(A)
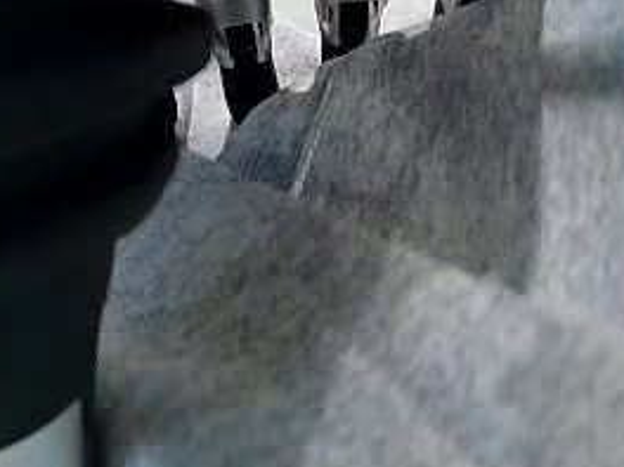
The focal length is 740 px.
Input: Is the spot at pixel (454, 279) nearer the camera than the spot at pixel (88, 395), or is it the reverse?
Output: the spot at pixel (88, 395)
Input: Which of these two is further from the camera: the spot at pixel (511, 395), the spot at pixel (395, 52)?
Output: the spot at pixel (395, 52)
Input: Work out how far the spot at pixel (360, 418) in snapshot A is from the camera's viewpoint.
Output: ~101 mm
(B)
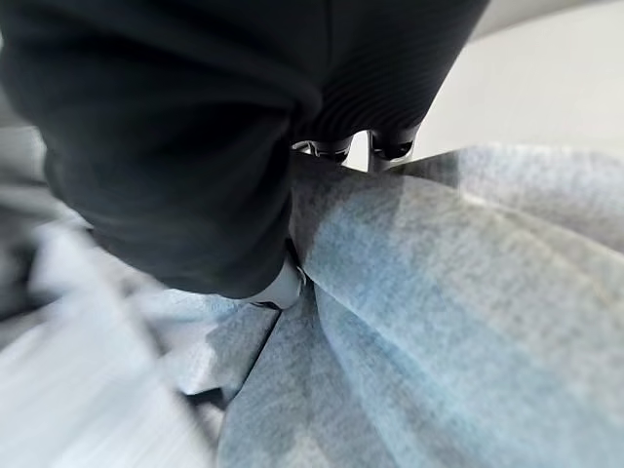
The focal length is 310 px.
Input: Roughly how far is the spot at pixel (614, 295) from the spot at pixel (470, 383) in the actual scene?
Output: ~37 mm
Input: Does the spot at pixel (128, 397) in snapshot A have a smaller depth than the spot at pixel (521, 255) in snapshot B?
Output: no
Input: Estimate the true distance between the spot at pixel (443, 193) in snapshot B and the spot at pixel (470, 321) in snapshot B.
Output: ~37 mm
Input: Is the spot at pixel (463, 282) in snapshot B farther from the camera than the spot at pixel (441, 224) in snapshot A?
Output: no
